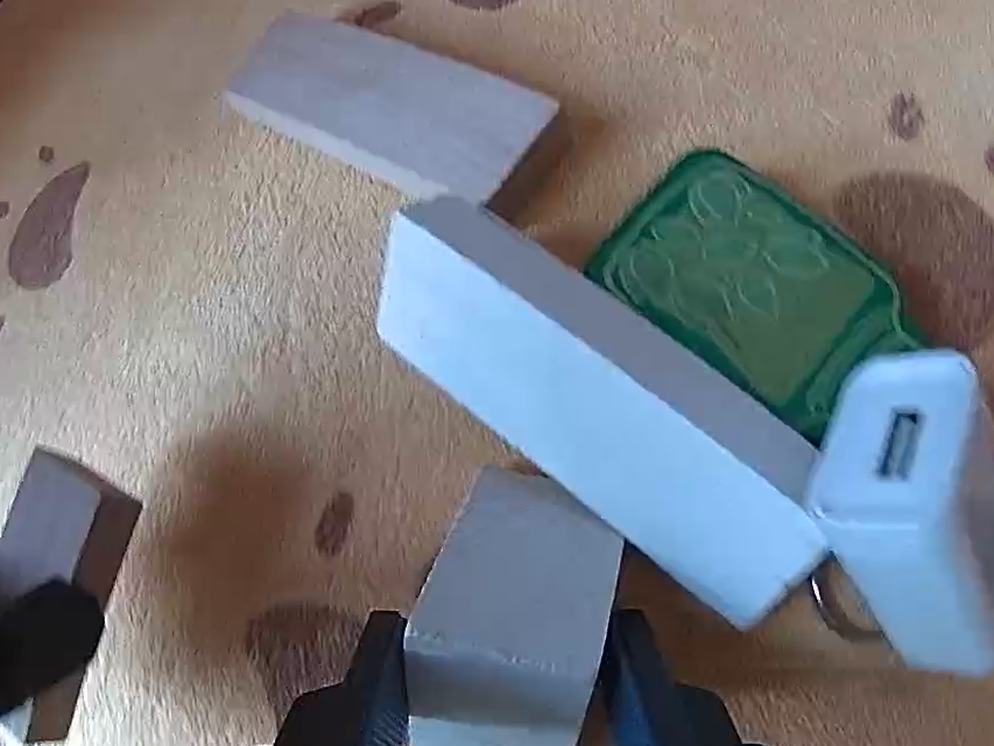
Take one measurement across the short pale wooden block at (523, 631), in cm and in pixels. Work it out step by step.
Real size ≈ 3.0 cm
Opposite edges: (415, 603), (603, 653)
Apparent size = sqrt((603 - 415)^2 + (653 - 603)^2) = 195 px
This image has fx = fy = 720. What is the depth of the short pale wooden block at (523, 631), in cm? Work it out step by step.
Distance = focal length * real size / apparent size = 720 * 3.0 / 195 = 11.1 cm
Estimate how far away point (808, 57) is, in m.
0.142
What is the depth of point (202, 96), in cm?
18.0
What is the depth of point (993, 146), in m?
0.128
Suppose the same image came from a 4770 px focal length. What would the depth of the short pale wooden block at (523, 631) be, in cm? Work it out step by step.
Distance = focal length * real size / apparent size = 4770 * 3.0 / 195 = 73.4 cm
